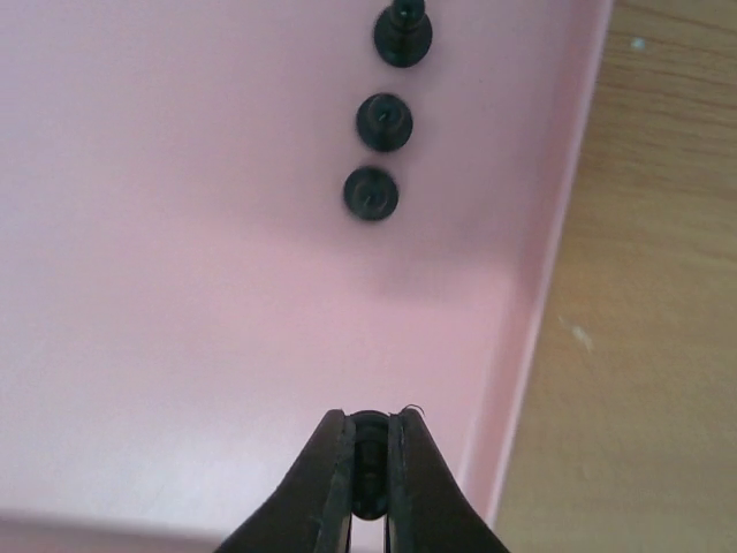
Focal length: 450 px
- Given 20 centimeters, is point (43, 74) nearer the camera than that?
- yes
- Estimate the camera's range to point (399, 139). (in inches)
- 4.8 inches from the camera.
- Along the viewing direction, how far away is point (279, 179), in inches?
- Approximately 5.1 inches.
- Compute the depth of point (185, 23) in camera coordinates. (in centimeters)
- Close to 12.2 centimeters.
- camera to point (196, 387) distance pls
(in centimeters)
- I'd say 14.0 centimeters.
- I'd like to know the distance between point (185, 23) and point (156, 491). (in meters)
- 0.143 meters
